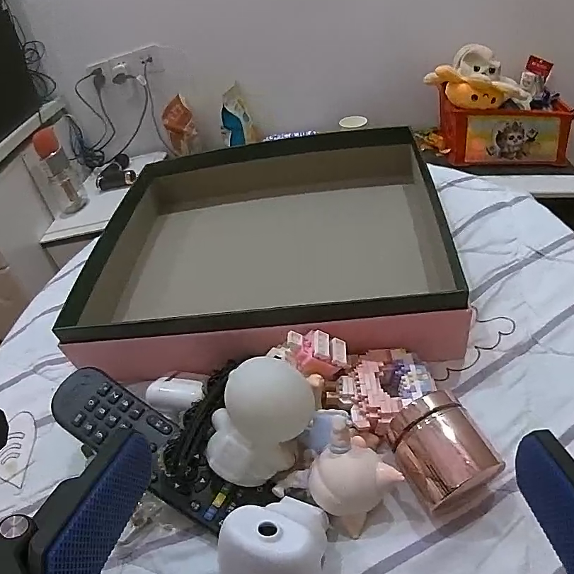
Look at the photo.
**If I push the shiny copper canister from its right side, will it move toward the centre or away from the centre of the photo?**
Toward the centre

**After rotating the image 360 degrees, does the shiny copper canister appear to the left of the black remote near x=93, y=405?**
No

